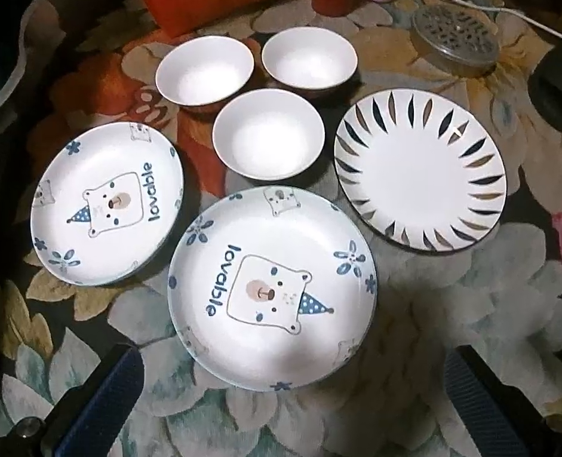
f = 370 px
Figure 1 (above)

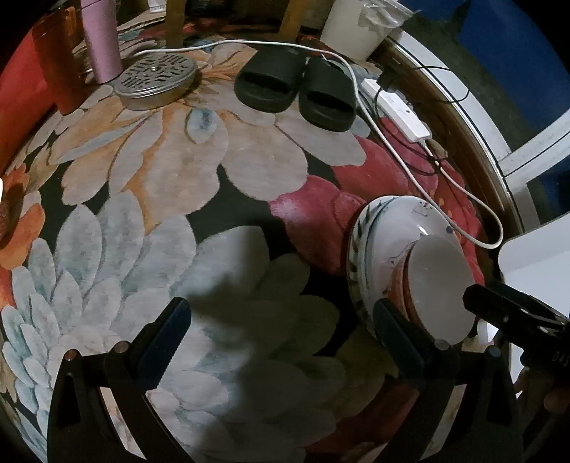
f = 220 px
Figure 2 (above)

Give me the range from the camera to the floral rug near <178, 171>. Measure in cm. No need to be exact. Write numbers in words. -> twenty-two centimetres
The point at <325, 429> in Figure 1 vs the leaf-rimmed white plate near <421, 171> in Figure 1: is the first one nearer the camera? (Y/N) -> Y
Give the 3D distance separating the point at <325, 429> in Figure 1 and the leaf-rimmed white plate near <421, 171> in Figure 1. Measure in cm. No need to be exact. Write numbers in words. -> twenty-nine centimetres
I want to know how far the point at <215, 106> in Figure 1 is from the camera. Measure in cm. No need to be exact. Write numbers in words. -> thirty-eight centimetres
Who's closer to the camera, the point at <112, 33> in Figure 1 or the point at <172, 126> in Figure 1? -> the point at <172, 126> in Figure 1
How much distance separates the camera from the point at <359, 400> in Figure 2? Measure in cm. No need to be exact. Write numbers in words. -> nineteen centimetres
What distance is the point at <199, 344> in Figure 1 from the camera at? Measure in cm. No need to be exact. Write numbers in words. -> thirty-one centimetres
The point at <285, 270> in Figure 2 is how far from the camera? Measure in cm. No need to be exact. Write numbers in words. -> twenty-two centimetres
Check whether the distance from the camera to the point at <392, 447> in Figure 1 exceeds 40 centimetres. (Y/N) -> N
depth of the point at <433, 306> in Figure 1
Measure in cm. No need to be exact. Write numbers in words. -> thirty-four centimetres
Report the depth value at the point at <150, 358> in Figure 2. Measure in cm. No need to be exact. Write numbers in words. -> seven centimetres
